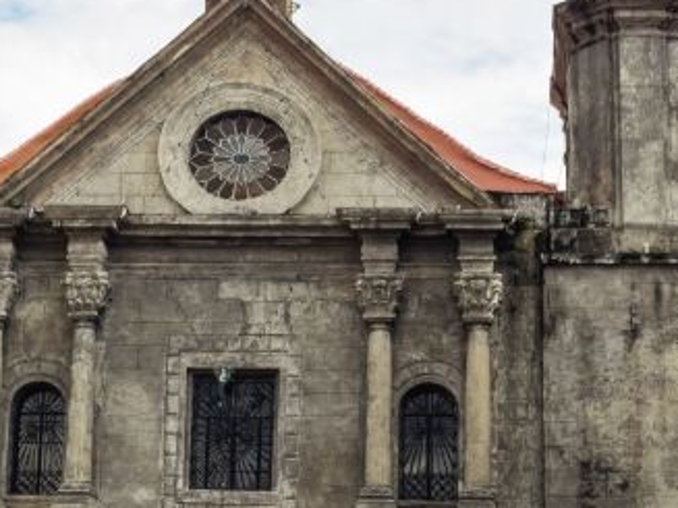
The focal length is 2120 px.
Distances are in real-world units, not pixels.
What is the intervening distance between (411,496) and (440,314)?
7.50 feet

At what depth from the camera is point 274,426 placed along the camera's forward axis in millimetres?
26097

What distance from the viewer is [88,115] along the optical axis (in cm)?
2676

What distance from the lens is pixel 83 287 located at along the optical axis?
26140 mm

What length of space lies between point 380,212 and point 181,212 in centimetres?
260

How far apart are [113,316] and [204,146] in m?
2.52

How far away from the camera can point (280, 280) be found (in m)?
26.6

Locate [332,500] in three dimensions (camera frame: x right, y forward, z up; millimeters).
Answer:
(-75, 25677, -2966)

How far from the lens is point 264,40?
89.8ft

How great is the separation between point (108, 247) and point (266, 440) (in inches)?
123

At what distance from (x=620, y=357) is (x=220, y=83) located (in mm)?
6181

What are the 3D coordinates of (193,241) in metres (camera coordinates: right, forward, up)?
(-1.82, 26.57, 0.16)

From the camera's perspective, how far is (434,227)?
86.1ft

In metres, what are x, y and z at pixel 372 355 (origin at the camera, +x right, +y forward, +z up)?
(0.40, 25.88, -1.23)

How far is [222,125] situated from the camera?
27.3 meters

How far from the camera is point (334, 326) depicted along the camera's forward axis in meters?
26.4

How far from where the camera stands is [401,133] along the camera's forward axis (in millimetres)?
26619

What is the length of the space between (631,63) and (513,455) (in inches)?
210
